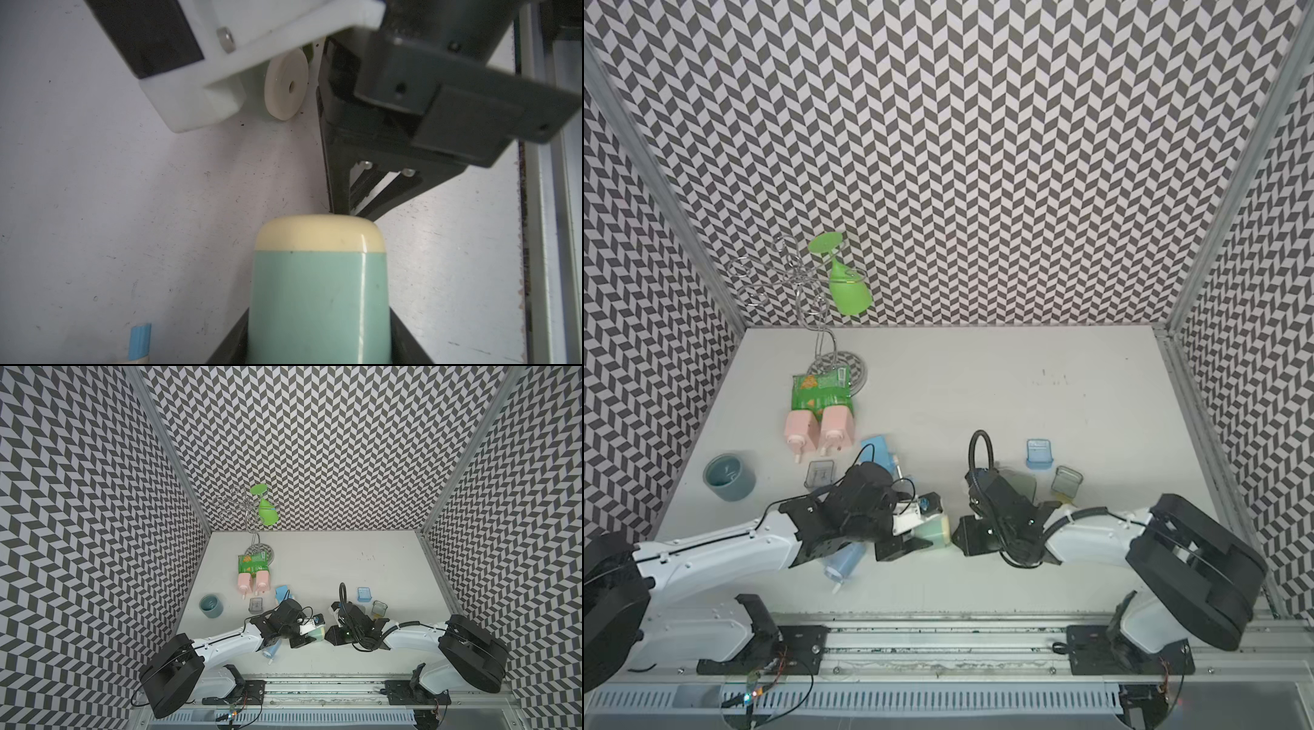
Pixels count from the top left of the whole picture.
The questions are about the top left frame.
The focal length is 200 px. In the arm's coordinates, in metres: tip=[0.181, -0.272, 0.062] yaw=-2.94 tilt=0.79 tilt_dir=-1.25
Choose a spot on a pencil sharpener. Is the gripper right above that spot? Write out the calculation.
Pencil sharpener: pixel (320, 283)
Going straight down, the gripper lands at: (318, 295)
Error right in the image ≈ 0.007 m
Error up in the image ≈ 0.013 m
Image right, in the arm's axes = (cos(yaw), sin(yaw)) = (cos(-2.94), sin(-2.94)) = (-0.980, -0.200)
Image up, in the arm's axes = (-sin(yaw), cos(yaw)) = (0.200, -0.980)
Move = error right · image right + error up · image up = 0.007 · (-0.980, -0.200) + 0.013 · (0.200, -0.980) = (-0.004, -0.014) m
Target = tip + move = (0.181, -0.272) + (-0.004, -0.014) = (0.177, -0.286) m
Distance to move = √((-0.004)² + (-0.014)²) = 0.015 m
Lined up (within 0.02 m)? 0.015 < 0.02, so yes
